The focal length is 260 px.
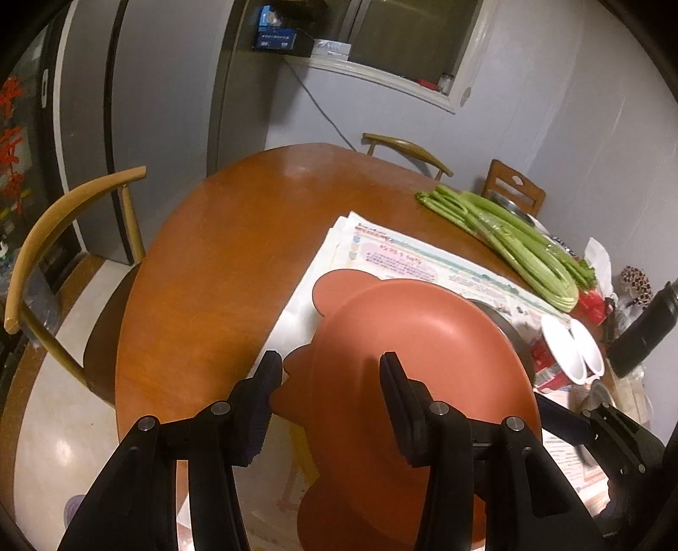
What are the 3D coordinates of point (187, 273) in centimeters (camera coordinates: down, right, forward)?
(-1.6, -14.2, 22.4)

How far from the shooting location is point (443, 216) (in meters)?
0.485

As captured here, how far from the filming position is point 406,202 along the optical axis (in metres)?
0.480

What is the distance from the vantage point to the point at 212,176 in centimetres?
36.5

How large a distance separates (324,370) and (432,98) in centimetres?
144.2

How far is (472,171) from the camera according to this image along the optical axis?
1254mm

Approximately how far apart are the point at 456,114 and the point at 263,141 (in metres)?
1.037

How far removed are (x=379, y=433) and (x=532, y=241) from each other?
0.520 metres

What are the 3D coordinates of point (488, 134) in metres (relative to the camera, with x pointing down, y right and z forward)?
(-0.864, 0.863, 1.082)

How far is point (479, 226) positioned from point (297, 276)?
39.0 cm

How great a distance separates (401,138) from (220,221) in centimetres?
125.3

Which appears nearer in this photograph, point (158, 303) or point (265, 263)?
point (158, 303)

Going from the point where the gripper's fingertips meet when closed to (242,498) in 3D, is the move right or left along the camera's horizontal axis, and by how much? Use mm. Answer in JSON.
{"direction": "left", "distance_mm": 56}

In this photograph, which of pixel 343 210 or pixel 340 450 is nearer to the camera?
pixel 340 450

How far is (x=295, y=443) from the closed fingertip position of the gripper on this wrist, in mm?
72

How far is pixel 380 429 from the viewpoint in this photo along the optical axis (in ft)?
0.370

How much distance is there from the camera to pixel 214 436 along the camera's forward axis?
62 mm

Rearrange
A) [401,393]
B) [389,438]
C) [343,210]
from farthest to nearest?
[343,210] > [389,438] > [401,393]

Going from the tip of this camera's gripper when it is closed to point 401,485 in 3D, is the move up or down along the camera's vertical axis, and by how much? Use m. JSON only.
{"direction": "down", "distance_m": 0.053}

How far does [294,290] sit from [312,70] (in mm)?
1283

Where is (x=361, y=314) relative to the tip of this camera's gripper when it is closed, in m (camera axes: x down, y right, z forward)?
(-0.021, 0.015, 0.013)

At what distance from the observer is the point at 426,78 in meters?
0.947

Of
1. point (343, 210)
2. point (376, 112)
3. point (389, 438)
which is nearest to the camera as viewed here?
point (389, 438)

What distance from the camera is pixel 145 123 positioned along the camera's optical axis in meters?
0.558

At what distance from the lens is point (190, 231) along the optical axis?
0.264 metres

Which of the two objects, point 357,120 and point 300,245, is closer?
point 300,245

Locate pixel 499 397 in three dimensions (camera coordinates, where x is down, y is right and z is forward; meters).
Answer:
(0.068, 0.105, 0.131)
